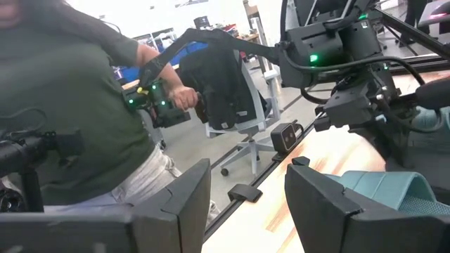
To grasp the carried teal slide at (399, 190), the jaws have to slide right.
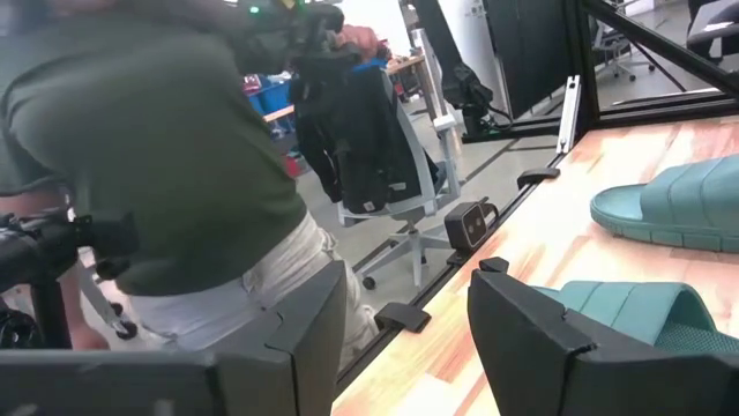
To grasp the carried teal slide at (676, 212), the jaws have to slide right.
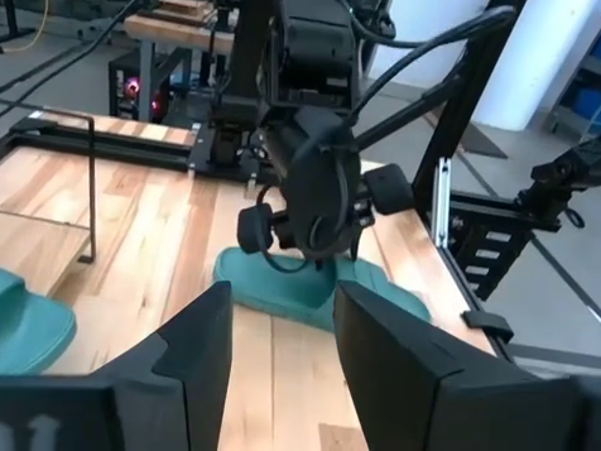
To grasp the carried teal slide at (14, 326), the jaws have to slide left.
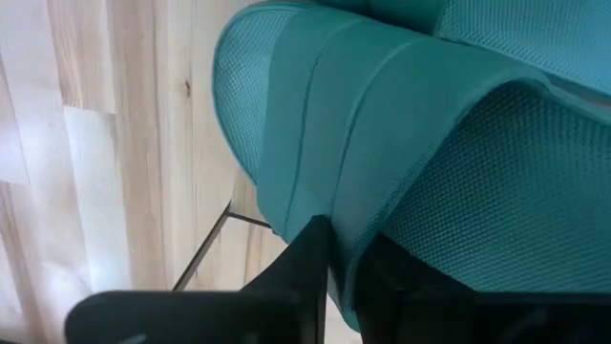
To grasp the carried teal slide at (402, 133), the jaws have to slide right.
